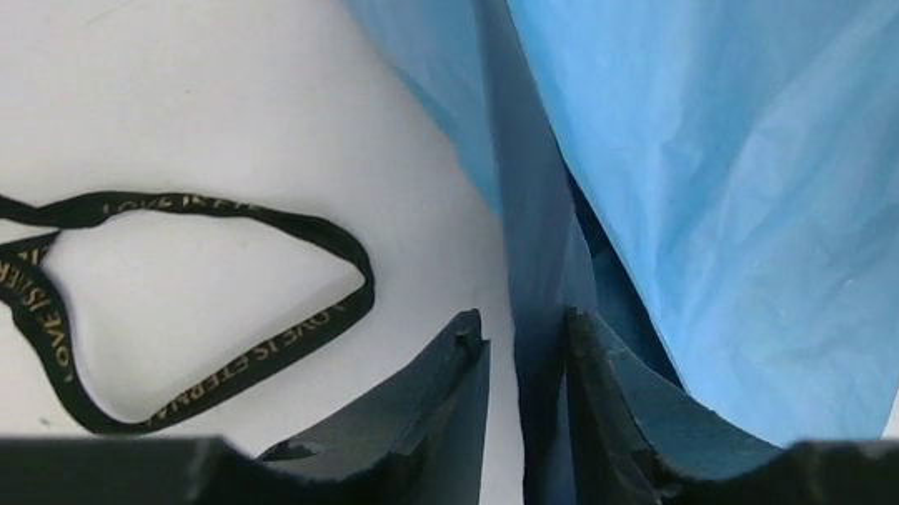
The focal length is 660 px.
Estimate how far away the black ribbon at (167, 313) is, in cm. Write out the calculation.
True size: about 17.4 cm
Opposite edges: (12, 313), (365, 313)
Size in the image = 365 - 12 = 353 px
Depth = focal length * true size / size in the image = 660 * 17.4 / 353 = 32.5 cm
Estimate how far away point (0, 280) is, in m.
0.33
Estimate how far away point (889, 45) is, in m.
0.25
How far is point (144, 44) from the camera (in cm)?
33.1
